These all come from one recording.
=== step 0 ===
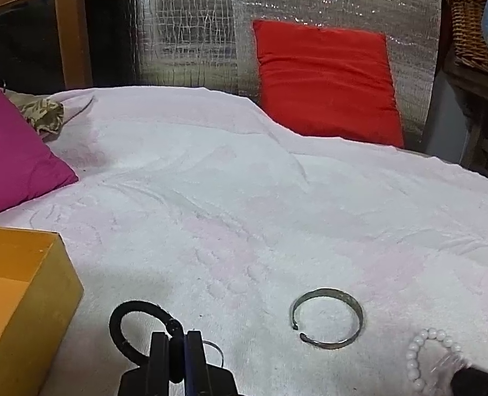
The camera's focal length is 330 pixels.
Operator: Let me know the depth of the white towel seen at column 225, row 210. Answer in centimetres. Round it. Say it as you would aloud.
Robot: thirty-eight centimetres
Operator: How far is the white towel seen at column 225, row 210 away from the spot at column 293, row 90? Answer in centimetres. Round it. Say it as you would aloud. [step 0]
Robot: fifty-five centimetres
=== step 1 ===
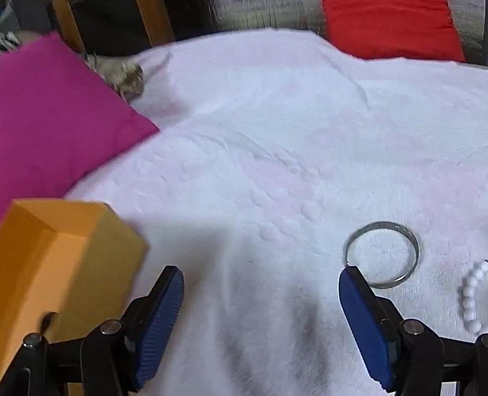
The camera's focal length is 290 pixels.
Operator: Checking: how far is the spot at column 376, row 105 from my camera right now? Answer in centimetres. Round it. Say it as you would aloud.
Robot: thirty-six centimetres
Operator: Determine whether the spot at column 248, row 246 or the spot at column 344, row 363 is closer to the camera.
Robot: the spot at column 344, row 363
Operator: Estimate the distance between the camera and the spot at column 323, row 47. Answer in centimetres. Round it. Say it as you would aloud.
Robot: fifty centimetres
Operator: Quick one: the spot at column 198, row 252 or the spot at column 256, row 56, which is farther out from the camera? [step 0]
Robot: the spot at column 256, row 56
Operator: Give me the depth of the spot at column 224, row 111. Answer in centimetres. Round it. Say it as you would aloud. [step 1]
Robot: forty-eight centimetres
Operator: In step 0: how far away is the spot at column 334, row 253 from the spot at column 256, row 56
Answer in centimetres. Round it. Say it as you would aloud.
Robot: eighty-one centimetres
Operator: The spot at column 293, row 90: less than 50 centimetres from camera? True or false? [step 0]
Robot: false
